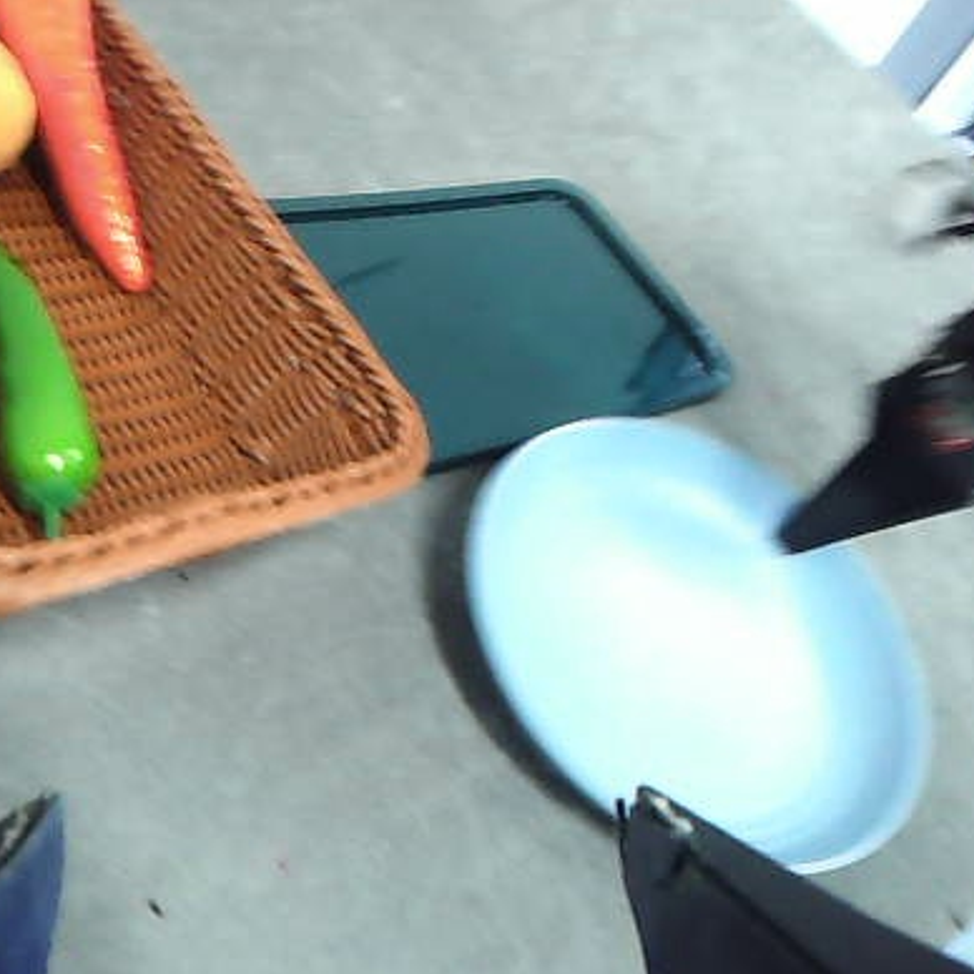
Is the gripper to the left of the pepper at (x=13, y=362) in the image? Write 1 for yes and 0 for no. 0
